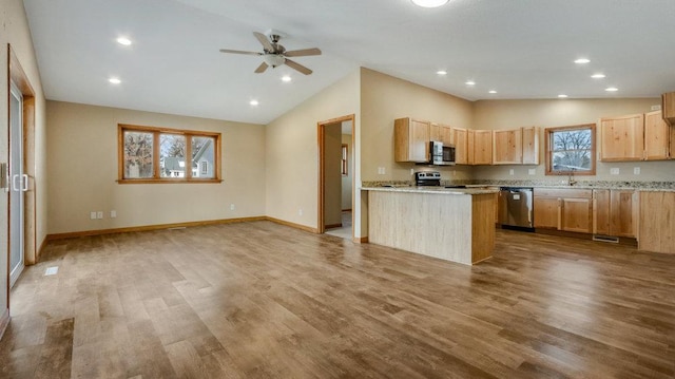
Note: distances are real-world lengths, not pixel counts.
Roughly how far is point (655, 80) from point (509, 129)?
232 cm

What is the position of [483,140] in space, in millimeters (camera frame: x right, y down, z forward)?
(3106, -1032, 6852)

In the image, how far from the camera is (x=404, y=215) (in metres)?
4.71

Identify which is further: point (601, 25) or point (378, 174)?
point (378, 174)

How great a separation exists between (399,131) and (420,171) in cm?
98

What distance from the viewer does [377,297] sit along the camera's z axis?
2842 mm

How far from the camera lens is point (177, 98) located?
5.93m

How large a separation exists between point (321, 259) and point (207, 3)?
316cm

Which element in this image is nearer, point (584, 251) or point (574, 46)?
point (574, 46)

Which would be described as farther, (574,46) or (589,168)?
(589,168)

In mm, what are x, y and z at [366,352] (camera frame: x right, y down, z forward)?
(176, 985, 1953)

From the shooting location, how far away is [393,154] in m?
5.61

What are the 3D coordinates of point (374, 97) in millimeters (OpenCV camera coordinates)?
(615, -1507, 5293)

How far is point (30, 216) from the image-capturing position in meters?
4.04

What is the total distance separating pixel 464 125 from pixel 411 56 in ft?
10.5

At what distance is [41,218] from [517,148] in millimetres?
8248

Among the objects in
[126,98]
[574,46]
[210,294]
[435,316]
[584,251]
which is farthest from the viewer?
[126,98]

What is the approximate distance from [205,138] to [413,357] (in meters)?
6.70

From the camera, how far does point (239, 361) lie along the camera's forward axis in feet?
6.08

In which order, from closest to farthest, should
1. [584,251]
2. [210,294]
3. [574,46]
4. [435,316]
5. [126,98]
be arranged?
[435,316]
[210,294]
[574,46]
[584,251]
[126,98]

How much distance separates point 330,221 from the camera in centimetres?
680

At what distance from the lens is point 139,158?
646cm

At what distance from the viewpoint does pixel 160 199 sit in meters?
6.58
